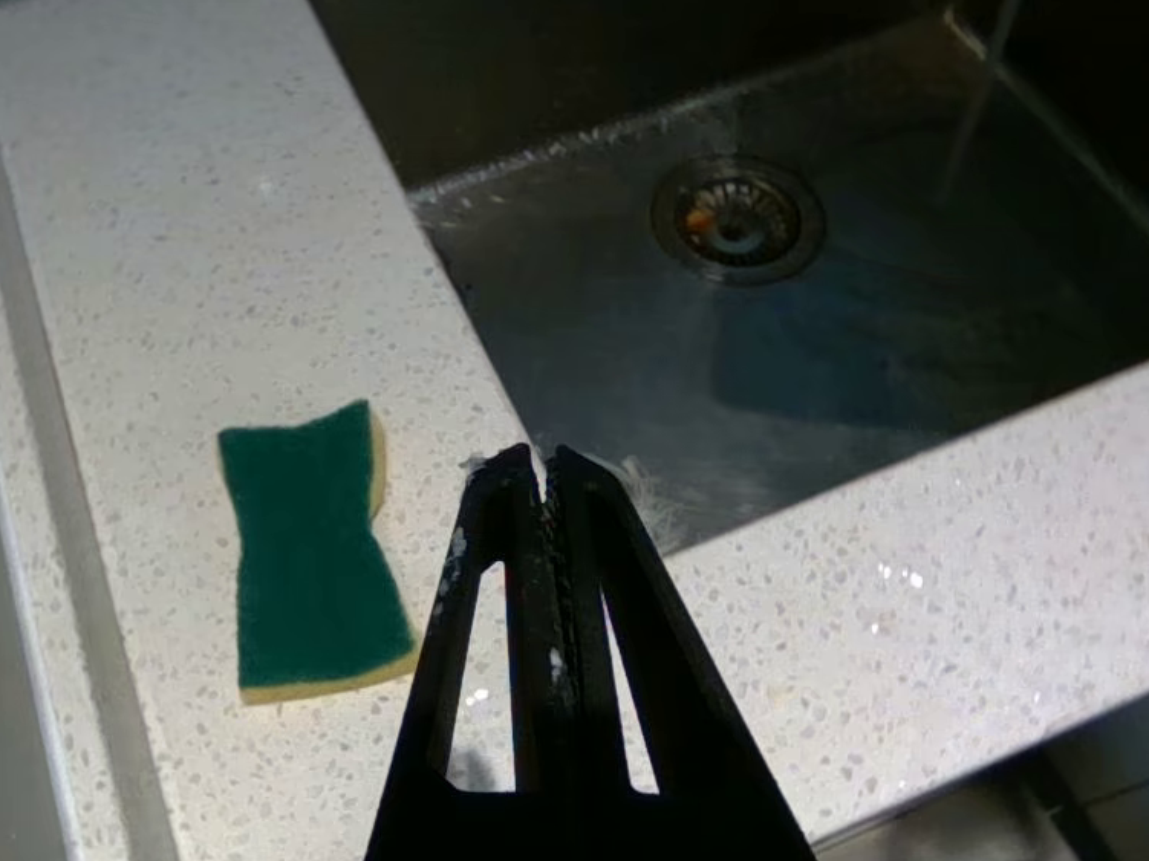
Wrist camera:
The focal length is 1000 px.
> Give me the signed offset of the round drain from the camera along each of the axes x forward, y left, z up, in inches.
(27.3, -7.7, 8.7)
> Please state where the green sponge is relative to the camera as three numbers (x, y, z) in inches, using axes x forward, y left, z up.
(12.4, 1.7, -1.2)
